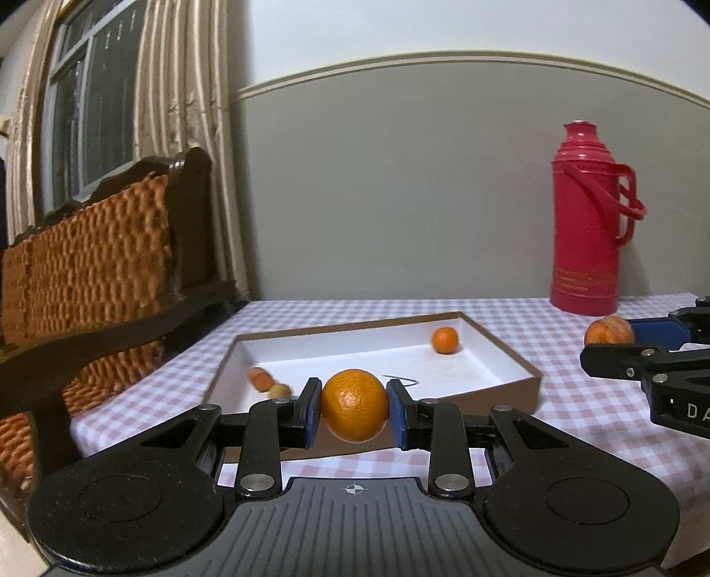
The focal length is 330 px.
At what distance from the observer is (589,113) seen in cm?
51.8

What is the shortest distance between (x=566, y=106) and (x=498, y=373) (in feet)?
2.072

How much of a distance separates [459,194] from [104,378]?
1.016 meters

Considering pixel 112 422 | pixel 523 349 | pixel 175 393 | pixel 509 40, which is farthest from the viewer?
pixel 509 40

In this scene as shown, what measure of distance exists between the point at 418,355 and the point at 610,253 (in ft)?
1.369

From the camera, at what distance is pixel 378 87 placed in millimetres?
628

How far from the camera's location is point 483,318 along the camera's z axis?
22.28 inches

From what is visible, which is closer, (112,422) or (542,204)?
(112,422)

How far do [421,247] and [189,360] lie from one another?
0.521 meters

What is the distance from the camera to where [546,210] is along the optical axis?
619mm

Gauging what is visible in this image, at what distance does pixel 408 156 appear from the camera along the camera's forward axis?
66.3 cm

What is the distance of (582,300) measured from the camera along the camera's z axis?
51.5 cm

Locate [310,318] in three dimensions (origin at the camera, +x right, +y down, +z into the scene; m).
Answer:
(-0.086, 0.025, 0.641)

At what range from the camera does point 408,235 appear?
714mm

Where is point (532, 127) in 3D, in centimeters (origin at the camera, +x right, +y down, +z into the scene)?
(38.7, -38.7, 57.1)

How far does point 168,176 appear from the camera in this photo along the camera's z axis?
0.628 meters

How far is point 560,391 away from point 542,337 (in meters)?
0.161

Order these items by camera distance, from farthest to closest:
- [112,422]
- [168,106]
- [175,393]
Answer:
1. [168,106]
2. [175,393]
3. [112,422]

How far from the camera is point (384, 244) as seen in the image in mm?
734

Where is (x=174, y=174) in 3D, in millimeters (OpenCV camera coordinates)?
(-404, -294, 624)

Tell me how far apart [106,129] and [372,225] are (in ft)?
4.423

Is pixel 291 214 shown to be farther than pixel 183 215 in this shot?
Yes
